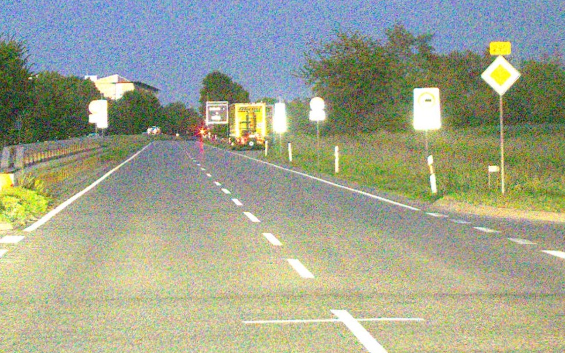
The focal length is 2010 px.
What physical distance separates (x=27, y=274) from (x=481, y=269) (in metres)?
5.27

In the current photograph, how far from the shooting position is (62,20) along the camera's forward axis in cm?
3058

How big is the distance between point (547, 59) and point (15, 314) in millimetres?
26189

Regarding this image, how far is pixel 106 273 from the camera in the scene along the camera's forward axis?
2121 cm

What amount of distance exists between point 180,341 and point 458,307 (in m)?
3.84

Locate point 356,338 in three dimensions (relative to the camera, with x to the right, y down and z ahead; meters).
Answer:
(0.55, 1.20, 15.03)

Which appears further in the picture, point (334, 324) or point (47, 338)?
point (334, 324)

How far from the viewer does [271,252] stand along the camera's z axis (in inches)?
982

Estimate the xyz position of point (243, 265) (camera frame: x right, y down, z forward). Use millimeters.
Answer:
(-443, 1002, 22819)

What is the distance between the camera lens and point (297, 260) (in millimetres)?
23927

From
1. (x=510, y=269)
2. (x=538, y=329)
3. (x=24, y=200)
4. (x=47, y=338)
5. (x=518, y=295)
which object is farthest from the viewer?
(x=24, y=200)

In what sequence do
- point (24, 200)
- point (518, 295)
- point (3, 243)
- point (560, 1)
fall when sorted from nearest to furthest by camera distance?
point (518, 295) → point (3, 243) → point (24, 200) → point (560, 1)

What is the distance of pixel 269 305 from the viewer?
17727mm

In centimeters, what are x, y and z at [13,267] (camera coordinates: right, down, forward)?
(-295, 100, 2190)

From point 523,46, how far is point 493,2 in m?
1.10

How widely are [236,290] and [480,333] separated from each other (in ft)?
13.9

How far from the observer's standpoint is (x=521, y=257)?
993 inches

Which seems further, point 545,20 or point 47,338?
point 545,20

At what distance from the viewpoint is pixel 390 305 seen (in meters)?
17.8

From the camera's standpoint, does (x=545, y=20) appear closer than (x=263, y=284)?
No

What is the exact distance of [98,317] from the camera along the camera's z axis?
16.3m

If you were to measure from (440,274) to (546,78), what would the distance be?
66.2ft

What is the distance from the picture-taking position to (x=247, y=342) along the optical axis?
578 inches
